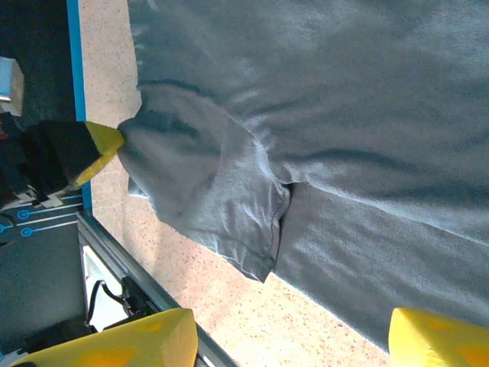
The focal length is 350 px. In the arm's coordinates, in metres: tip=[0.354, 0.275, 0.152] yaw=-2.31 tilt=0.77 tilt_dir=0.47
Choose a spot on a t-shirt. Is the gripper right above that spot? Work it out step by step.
T-shirt: pixel (401, 111)
Spot straight below the gripper: (457, 217)
Offset right in the image ≈ -0.036 m
Offset up in the image ≈ 0.058 m
Image right, in the arm's axes = (cos(yaw), sin(yaw)) = (cos(-2.31), sin(-2.31)) = (-0.674, -0.739)
Image up, in the arm's axes = (-sin(yaw), cos(yaw)) = (0.739, -0.674)
Move = offset right × image right + offset up × image up = -0.036 × (-0.674, -0.739) + 0.058 × (0.739, -0.674) = (0.067, -0.012) m
Target = tip + move = (0.354, 0.275) + (0.067, -0.012) = (0.421, 0.263) m
Length of the move = √(0.067² + (-0.012)²) = 0.068 m
Lined up (within 0.02 m)? 0.068 ≥ 0.02, so no
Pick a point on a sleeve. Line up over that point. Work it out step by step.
Sleeve: pixel (223, 200)
Spot straight below the gripper: (457, 217)
Offset right in the image ≈ -0.214 m
Offset up in the image ≈ -0.022 m (as if seen from straight overhead; perspective puts the point's pixel above the landing spot)
Image right, in the arm's axes = (cos(yaw), sin(yaw)) = (cos(-2.31), sin(-2.31)) = (-0.674, -0.739)
Image up, in the arm's axes = (-sin(yaw), cos(yaw)) = (0.739, -0.674)
Move = offset right × image right + offset up × image up = -0.214 × (-0.674, -0.739) + (-0.022) × (0.739, -0.674) = (0.128, 0.173) m
Target = tip + move = (0.354, 0.275) + (0.128, 0.173) = (0.482, 0.448) m
Length of the move = √(0.128² + 0.173²) = 0.215 m
Lined up to begin with (within 0.02 m)? 0.215 ≥ 0.02, so no
